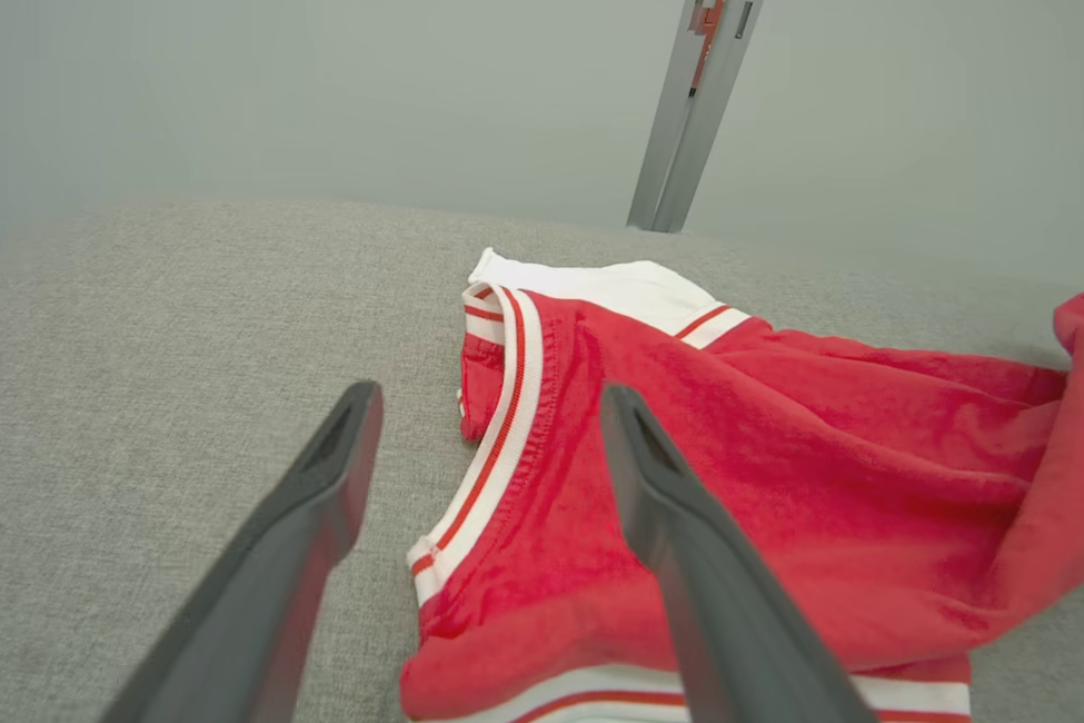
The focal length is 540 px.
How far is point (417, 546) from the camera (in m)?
0.174
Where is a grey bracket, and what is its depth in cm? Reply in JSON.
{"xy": [689, 109], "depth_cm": 61.4}
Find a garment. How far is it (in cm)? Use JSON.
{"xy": [936, 482], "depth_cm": 18.4}
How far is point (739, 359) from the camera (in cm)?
23.1
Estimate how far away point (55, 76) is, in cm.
63.0
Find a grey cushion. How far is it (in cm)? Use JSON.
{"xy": [27, 454], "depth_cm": 20.2}
